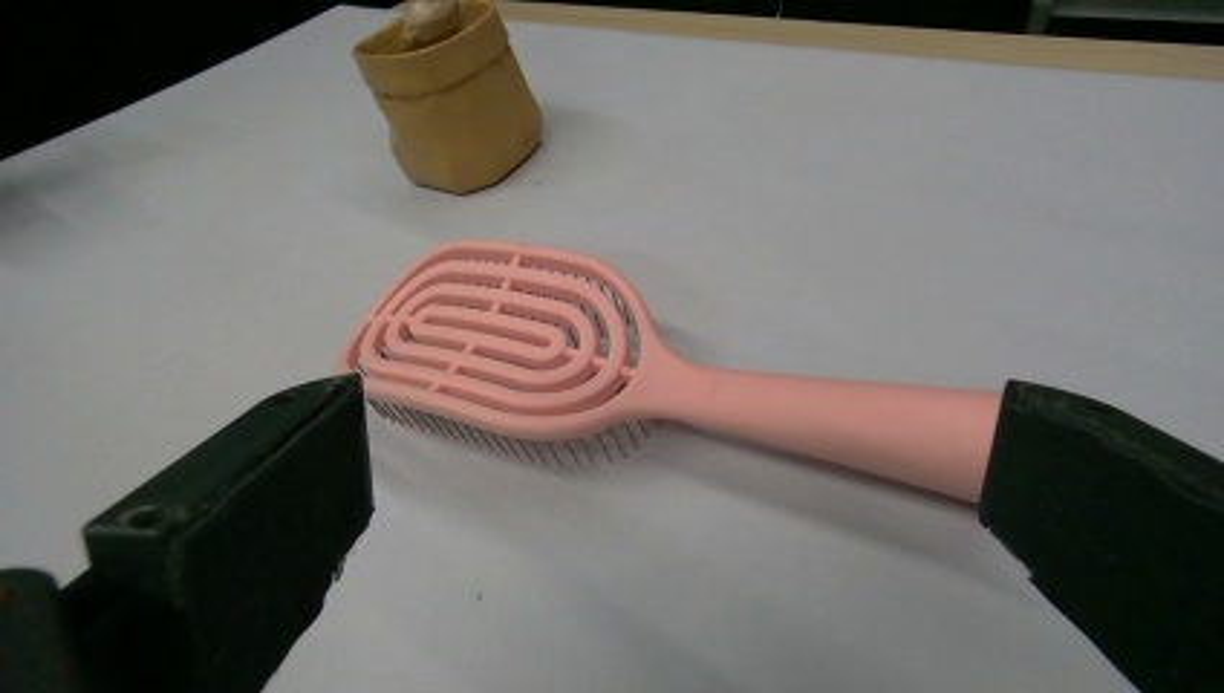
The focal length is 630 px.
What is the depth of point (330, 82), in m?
0.501
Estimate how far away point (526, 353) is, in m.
0.201
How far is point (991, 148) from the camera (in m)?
0.291
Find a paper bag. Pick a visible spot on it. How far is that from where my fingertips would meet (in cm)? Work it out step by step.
Where the fingertips would meet: at (660, 395), depth ~ 11.2 cm
Paper bag: at (448, 111), depth ~ 30.9 cm
Forward = object depth - fingertip depth = 30.9 - 11.2 = 19.7 cm
Right of the fingertips ~ -8.9 cm
Down from the fingertips ~ -12.6 cm
Straight-line distance = sqrt(forward**2 + right**2 + down**2) = sqrt(19.7**2 + (-8.9)**2 + (-12.6)**2) = 25.0 cm
